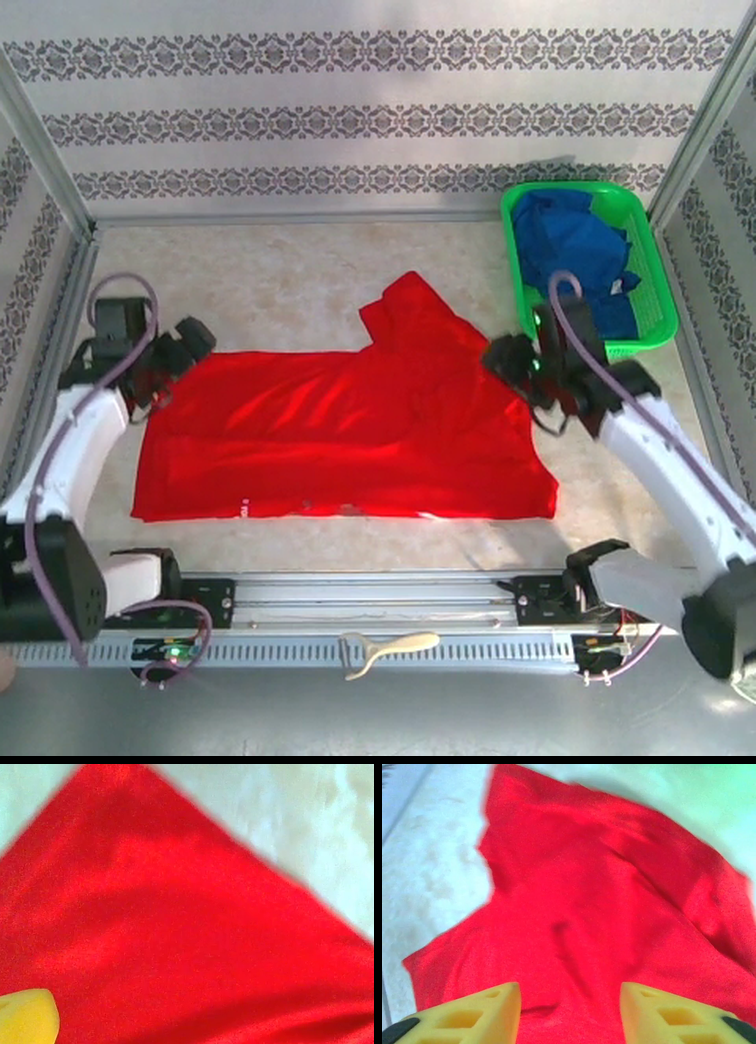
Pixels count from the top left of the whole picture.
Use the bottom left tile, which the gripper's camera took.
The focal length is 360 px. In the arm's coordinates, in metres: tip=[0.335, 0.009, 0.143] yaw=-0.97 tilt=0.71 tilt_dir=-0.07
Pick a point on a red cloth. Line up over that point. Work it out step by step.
Red cloth: pixel (173, 932)
Where the gripper would land: (127, 953)
Gap right in the image ≈ 0.027 m
Gap up in the image ≈ 0.012 m
Image right, in the arm's axes = (cos(yaw), sin(yaw)) = (cos(-0.97), sin(-0.97)) = (0.565, -0.825)
Image up, in the arm's axes = (-sin(yaw), cos(yaw)) = (0.825, 0.565)
Move = gap right × image right + gap up × image up = 0.027 × (0.565, -0.825) + 0.012 × (0.825, 0.565) = (0.025, -0.015) m
Target = tip + move = (0.335, 0.009) + (0.025, -0.015) = (0.360, -0.006) m
Length of the move = √(0.025² + (-0.015)²) = 0.029 m
Already lined up (within 0.02 m)? 0.029 ≥ 0.02, so no
